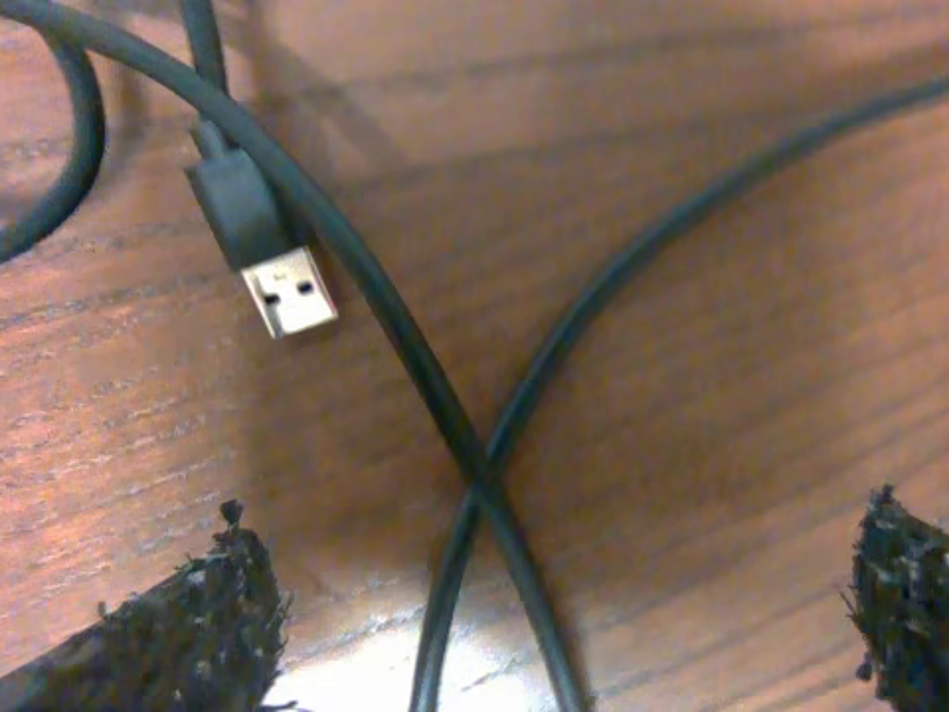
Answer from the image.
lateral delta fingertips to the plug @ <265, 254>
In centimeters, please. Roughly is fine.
5 centimeters left.
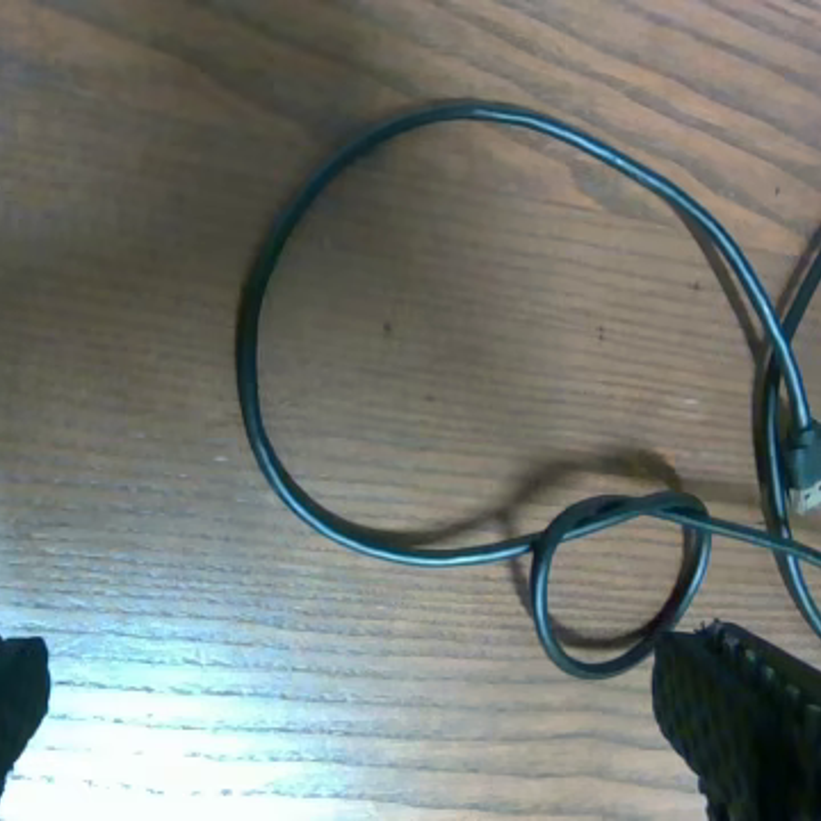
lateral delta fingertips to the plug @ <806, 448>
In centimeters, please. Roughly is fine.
14 centimeters right.
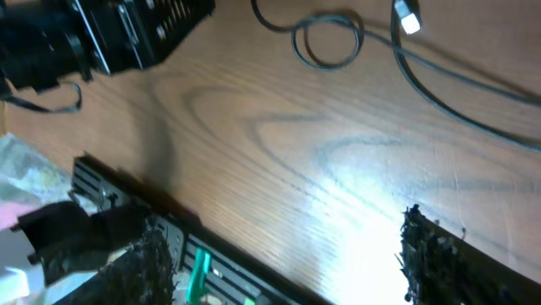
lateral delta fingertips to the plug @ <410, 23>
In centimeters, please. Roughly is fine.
12 centimeters right.
